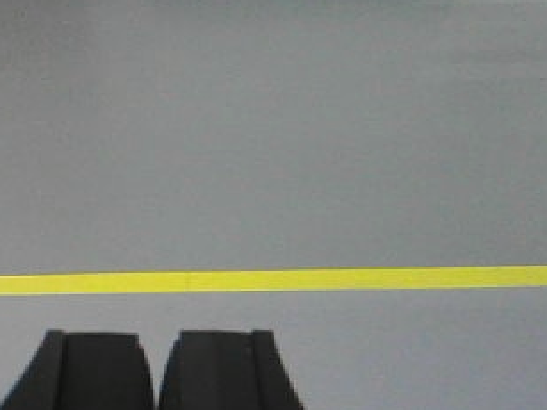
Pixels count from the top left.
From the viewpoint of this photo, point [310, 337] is 4.6 ft away.
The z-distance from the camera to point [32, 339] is 4.4 ft.
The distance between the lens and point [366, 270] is 5.1 ft.
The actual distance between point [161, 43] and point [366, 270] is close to 3.4 ft.
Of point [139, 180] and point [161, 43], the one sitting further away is point [161, 43].
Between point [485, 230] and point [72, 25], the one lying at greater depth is point [72, 25].
